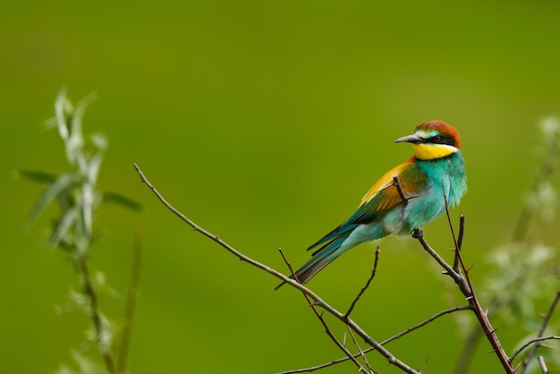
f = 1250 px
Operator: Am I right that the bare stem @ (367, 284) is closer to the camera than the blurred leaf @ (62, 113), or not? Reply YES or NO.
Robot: YES
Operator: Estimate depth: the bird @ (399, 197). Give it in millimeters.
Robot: Maybe 1310 millimeters.
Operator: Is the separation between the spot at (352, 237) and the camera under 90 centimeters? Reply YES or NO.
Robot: NO
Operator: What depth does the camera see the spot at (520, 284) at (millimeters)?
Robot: I'd say 1496 millimeters.
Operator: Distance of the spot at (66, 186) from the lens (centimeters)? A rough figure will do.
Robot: 126 centimeters.
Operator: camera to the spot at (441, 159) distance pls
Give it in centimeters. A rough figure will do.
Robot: I'd estimate 134 centimeters.
